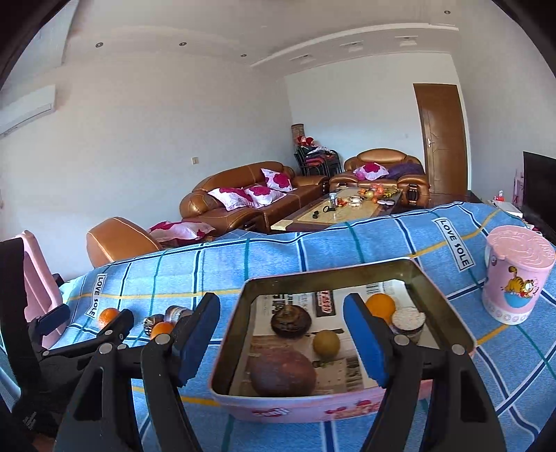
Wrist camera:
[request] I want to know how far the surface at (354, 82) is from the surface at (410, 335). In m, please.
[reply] 4.524 m
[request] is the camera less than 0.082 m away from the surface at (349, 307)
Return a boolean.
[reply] False
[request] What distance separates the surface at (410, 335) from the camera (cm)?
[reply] 14.7 cm
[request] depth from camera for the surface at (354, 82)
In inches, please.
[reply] 123.4 in
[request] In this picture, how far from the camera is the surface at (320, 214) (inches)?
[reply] 63.0 in
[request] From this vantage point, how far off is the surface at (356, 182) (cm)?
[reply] 301.0 cm
